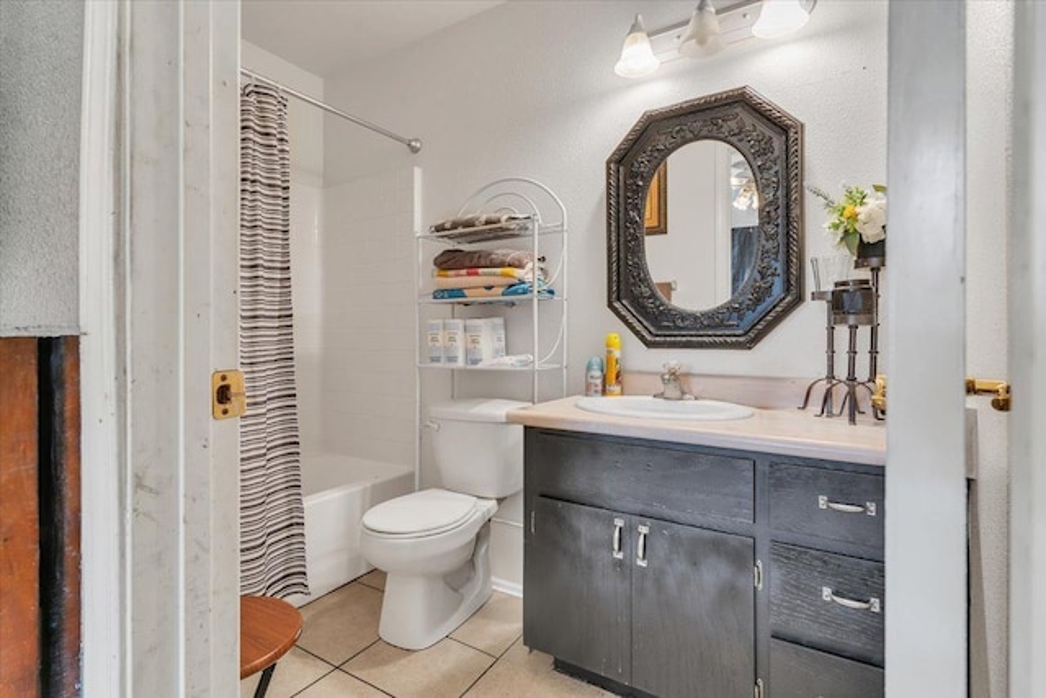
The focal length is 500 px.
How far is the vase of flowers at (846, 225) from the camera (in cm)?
136.0
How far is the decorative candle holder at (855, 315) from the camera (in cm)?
139.7
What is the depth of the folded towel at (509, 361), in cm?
209.2
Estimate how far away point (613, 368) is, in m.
1.938
